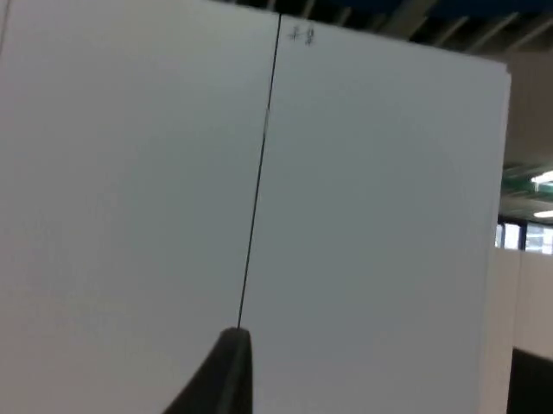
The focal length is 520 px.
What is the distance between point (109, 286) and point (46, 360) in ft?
0.378

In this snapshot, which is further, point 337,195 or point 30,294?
point 337,195

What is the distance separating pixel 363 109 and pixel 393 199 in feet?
0.441

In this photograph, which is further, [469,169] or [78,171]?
[469,169]

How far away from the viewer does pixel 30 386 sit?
0.647 meters

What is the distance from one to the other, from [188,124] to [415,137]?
1.044 feet

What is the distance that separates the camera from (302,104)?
72.0 centimetres

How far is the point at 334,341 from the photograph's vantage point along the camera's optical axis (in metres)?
0.736

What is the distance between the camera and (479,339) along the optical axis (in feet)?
2.538

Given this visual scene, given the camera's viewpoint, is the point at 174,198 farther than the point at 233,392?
Yes

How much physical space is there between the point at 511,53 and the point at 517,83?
244 mm

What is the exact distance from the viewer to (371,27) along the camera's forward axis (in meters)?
3.440

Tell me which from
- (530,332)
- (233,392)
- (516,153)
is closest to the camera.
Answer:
(233,392)

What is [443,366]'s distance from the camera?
76.7 centimetres

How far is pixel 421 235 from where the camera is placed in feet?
2.480

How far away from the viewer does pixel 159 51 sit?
2.205 ft

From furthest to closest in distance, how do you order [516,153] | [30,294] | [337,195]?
[516,153]
[337,195]
[30,294]

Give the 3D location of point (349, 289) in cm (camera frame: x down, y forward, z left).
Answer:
(9.5, 73.7, -10.3)

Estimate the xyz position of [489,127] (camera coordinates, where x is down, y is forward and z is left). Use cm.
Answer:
(-13.8, 77.1, -31.0)

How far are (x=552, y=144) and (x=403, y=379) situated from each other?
4.132m

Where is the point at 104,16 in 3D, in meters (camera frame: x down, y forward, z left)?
(-0.254, 0.657, 0.212)

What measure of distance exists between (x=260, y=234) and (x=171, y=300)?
0.146 meters

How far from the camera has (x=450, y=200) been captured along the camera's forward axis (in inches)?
30.03
